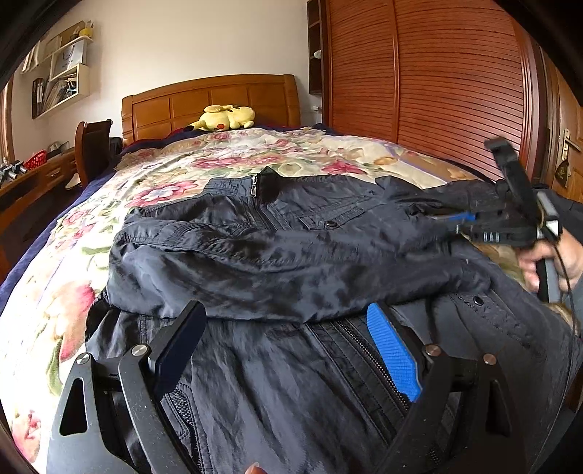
1. Using depth, how far is the jacket at pixel (292, 383) from the bed at pixel (175, 164)? [centimetres] No need to be exact. Return JSON.
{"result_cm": 95}
2. Answer this for the image: the bed at pixel (175, 164) closer to the camera than the jacket at pixel (292, 383)? Return JSON.
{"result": false}
3. Please verify whether the lens is less than 8.3 cm from pixel (242, 306). Return JSON.
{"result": false}
4. What's the depth of pixel (439, 97) in this frame? [centimetres] No need to be exact. Return JSON.
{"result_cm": 59}
5. What's the depth to pixel (252, 396)? [centimetres] No need to be exact. Return JSON.
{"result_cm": 13}
6. Of the two, pixel (312, 214) and pixel (102, 329), which one is farther back? Return JSON.
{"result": "pixel (312, 214)"}
